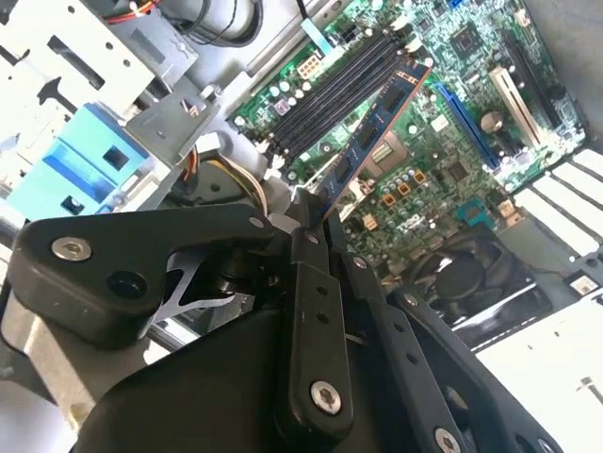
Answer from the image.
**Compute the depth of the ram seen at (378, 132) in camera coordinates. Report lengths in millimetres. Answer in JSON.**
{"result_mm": 134}

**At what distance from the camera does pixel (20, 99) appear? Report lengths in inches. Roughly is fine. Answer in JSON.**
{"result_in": 8}

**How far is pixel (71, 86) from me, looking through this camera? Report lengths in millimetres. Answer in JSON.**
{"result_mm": 188}

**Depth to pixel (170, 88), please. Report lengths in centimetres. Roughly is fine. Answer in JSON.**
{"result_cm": 28}

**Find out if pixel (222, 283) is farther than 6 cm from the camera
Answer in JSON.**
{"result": true}

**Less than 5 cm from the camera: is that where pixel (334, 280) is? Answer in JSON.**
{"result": false}

